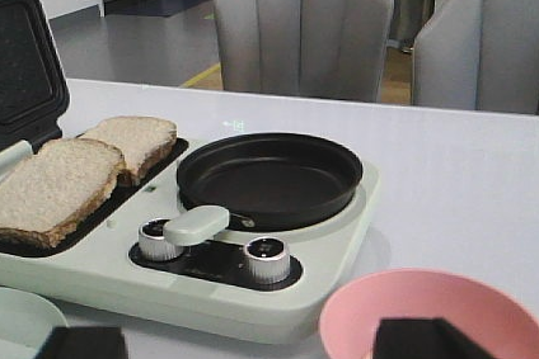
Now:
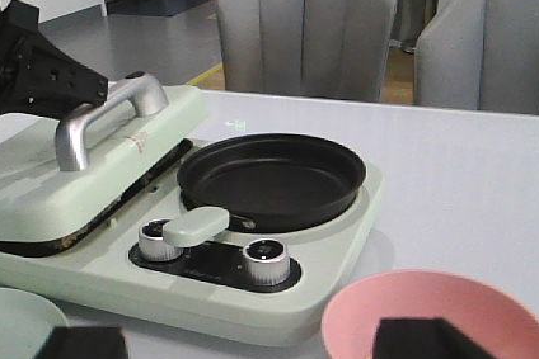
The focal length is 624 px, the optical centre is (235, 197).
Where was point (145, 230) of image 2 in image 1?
[145, 229]
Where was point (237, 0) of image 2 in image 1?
[234, 0]
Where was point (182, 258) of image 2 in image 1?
[183, 257]
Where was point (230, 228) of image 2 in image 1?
[230, 227]
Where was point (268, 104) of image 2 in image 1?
[266, 104]
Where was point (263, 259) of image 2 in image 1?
[264, 257]
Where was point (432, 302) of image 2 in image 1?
[431, 301]
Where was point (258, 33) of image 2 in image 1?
[256, 34]
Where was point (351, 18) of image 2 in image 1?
[349, 18]
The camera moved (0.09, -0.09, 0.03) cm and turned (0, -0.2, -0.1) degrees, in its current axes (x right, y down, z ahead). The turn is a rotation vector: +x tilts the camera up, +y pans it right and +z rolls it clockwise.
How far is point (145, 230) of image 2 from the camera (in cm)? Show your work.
Same point in image 1: (145, 229)
Lens distortion: small
Without the rotation = (145, 229) rotated by (0, 0.2, 0.1) degrees = (147, 229)
Disparity in x = 147 - 145 = 2 px, too small to triangulate
Depth by eye ≈ 45.9 cm
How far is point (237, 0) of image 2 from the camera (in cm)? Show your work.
Same point in image 1: (234, 0)
Lens distortion: small
Without the rotation = (234, 0) rotated by (0, 0.2, 0.1) degrees = (237, 0)
Disparity in x = 237 - 237 = 0 px, too small to triangulate
Depth by eye ≈ 171.8 cm
